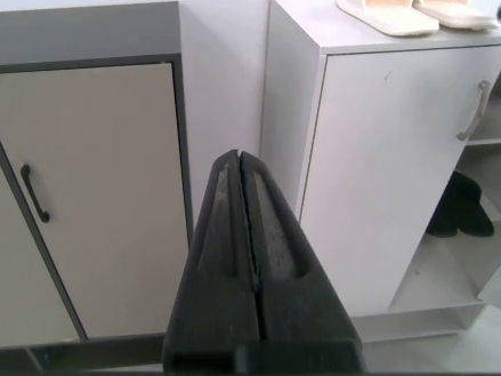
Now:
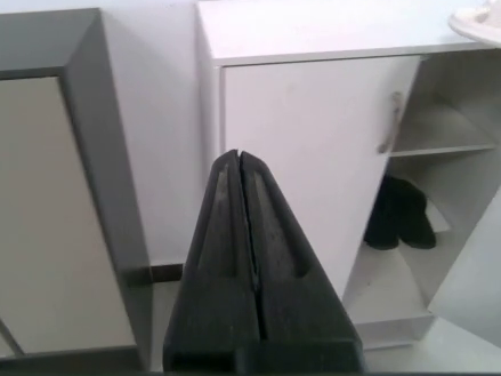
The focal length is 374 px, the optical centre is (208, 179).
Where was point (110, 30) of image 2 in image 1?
[184, 23]
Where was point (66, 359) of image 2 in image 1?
[124, 345]
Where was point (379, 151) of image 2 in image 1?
[459, 139]
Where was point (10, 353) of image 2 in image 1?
[76, 337]
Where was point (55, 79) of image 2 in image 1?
[170, 65]
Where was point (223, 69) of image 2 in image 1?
[327, 57]
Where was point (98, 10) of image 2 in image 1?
[177, 4]
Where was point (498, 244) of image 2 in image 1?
out of view
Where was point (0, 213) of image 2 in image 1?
[94, 196]
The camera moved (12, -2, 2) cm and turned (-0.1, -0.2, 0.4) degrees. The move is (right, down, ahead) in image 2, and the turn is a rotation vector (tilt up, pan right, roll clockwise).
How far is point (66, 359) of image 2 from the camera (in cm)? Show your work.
Match in image 1: (124, 345)
Lens distortion: small
Corrected for the turn = (124, 345) rotated by (0.1, 0.2, -0.4) degrees = (127, 345)
Disparity in x = 127 - 66 = 61 px
Pixels from centre = 127 - 208 = -81 px
Depth = (focal length * move right - pixels from centre * move ahead) / disparity = (374 * 12 - (-81) * 2) / 61 = (4488 - (-162)) / 61 = 4650 / 61 = 76.2 cm
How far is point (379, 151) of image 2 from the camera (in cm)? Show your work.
Match in image 1: (459, 139)
Lens distortion: small
Corrected for the turn = (459, 139) rotated by (0.1, 0.2, -0.4) degrees = (461, 136)
Disparity in x = 461 - 379 = 82 px
Pixels from centre = 461 - 208 = 253 px
Depth = (focal length * move right - pixels from centre * move ahead) / disparity = (374 * 12 - 253 * 2) / 82 = (4488 - 506) / 82 = 3982 / 82 = 48.6 cm
